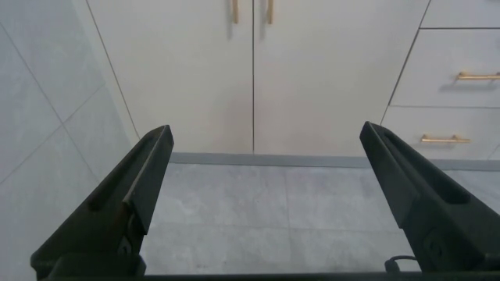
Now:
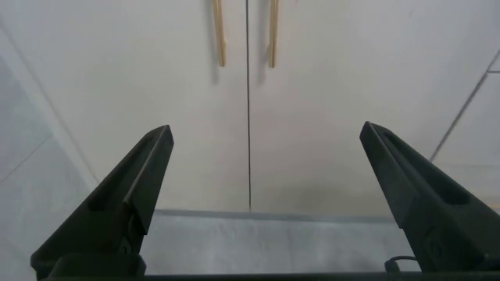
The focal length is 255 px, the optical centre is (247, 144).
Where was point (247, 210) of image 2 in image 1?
[250, 152]
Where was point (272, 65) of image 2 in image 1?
[270, 22]
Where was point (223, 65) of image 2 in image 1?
[236, 22]
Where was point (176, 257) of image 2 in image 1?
[194, 190]
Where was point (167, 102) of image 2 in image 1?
[195, 53]
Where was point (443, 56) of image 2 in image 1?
[386, 16]
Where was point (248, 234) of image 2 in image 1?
[251, 176]
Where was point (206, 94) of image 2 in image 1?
[223, 46]
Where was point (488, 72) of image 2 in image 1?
[420, 29]
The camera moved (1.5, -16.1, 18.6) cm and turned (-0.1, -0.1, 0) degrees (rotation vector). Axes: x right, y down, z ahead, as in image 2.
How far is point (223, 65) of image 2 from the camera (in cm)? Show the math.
Match in image 1: (236, 22)
Lens distortion: small
With the camera's turn undone = (236, 22) rotated by (0.1, 0.1, 0) degrees = (236, 21)
Parallax in y = 21 - 65 = -44 px
Pixels from centre = 21 - 144 = -123 px
Depth = (focal length × move down - pixels from centre × move ahead) / parallax = (255 × (-16.1) - (-123) × 18.6) / (-44) = (-4105.5 - (-2287.8)) / (-44) = -1817.7 / (-44) = 41.3 cm
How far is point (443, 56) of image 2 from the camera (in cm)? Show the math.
Match in image 1: (386, 16)
Lens distortion: small
With the camera's turn undone = (386, 16) rotated by (0.1, 0.1, 0) degrees = (387, 15)
Parallax in x = 387 - 443 = -56 px
Pixels from centre = 387 - 247 = 140 px
Depth = (focal length × move right - pixels from centre × move ahead) / parallax = (255 × 1.5 - 140 × 18.6) / (-56) = (382.5 - 2604) / (-56) = -2221.5 / (-56) = 39.7 cm
